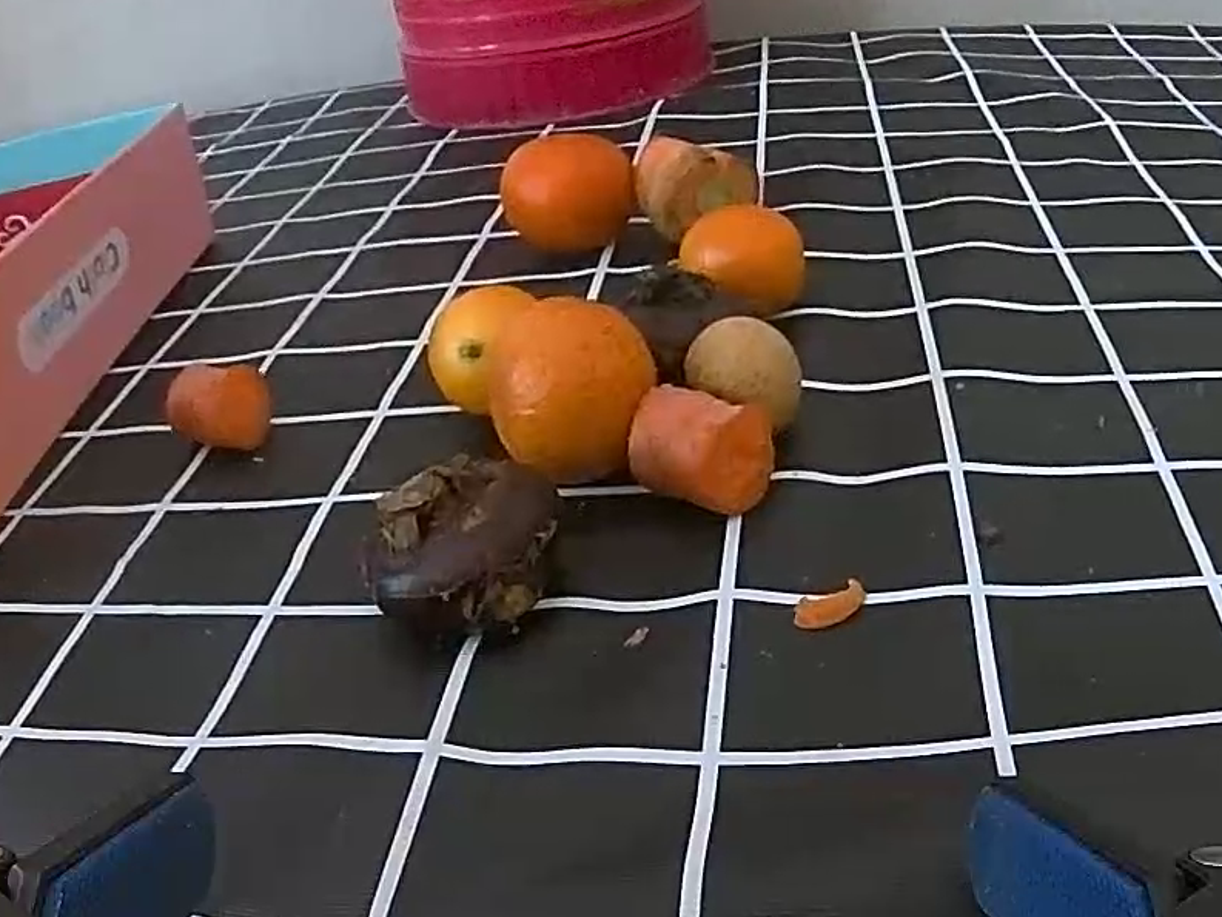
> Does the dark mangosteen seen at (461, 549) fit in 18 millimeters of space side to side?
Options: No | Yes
No
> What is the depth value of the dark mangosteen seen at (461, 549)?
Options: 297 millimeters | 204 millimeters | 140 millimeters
204 millimeters
